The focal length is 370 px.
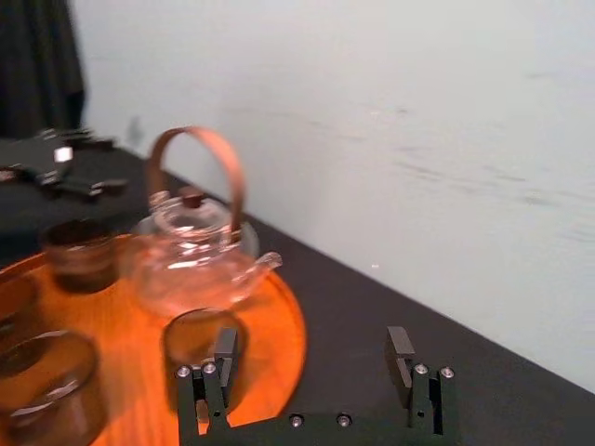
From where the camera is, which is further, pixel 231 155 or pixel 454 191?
pixel 454 191

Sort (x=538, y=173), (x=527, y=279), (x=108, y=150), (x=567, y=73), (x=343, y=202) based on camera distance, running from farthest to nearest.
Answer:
(x=343, y=202) → (x=108, y=150) → (x=527, y=279) → (x=538, y=173) → (x=567, y=73)

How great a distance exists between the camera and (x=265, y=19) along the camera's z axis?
1.709ft

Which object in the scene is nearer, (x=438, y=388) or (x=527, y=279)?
(x=438, y=388)

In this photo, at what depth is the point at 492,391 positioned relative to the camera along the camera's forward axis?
352mm

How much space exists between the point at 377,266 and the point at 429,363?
0.532 ft

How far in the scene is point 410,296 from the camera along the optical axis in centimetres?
48.8

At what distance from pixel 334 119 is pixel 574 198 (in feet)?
0.940

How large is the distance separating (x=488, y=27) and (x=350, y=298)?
32.7 centimetres

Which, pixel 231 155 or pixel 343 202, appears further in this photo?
pixel 343 202

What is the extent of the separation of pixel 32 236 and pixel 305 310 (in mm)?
384

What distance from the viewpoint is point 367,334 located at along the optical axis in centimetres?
40.3

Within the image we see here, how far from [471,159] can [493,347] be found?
8.37 inches

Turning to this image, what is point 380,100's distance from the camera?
444 millimetres

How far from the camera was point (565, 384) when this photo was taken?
37.3 centimetres

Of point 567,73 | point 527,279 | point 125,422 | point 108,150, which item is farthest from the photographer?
point 108,150

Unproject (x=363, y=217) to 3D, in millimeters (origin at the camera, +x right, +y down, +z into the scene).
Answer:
(87, -15, 505)

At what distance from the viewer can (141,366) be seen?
0.321m

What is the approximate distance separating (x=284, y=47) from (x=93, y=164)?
50.0 centimetres

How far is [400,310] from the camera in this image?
1.474 feet

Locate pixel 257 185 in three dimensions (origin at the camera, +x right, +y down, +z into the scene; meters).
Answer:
(-0.072, -0.074, 0.629)

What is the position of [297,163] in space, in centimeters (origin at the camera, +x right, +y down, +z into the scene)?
(-0.4, -10.0, 55.6)

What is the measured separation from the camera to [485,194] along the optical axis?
0.396 m
